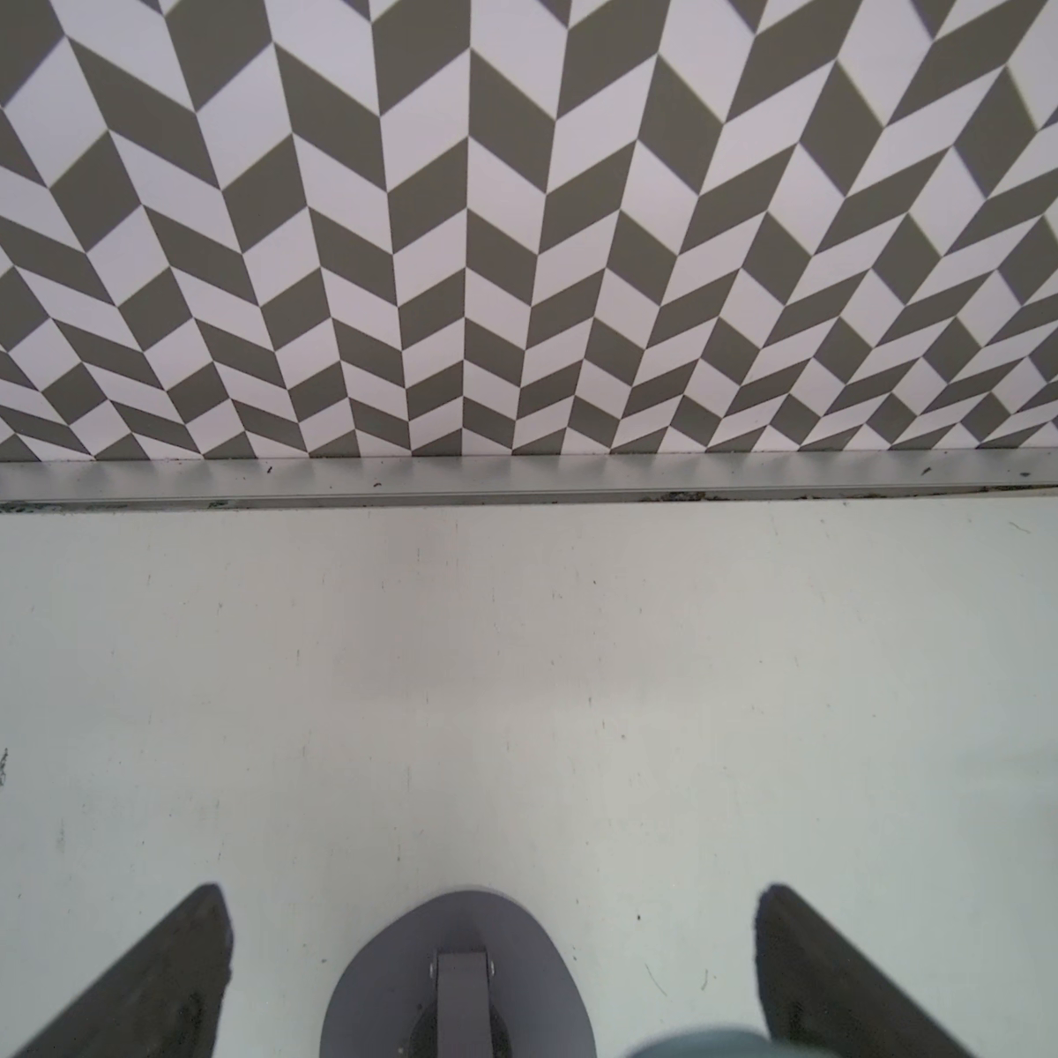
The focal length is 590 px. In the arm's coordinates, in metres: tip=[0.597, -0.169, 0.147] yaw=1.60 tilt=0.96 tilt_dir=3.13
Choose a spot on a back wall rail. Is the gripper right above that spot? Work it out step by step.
Back wall rail: at (396, 482)
Going straight down, the gripper lands at: (453, 915)
Gap right in the image: about -0.027 m
Gap up in the image: about 0.173 m
Image right, in the arm's axes = (cos(yaw), sin(yaw)) = (cos(1.60), sin(1.60)) = (-0.029, 1.000)
Image up, in the arm's axes = (-sin(yaw), cos(yaw)) = (-1.000, -0.029)
Move = gap right * image right + gap up * image up = -0.027 * (-0.029, 1.000) + 0.173 * (-1.000, -0.029) = (-0.172, -0.032) m
Target = tip + move = (0.597, -0.169) + (-0.172, -0.032) = (0.425, -0.201) m
Length of the move = sqrt((-0.172)^2 + (-0.032)^2) = 0.175 m
Lined up (within 0.02 m)? 0.175 >= 0.02, so no
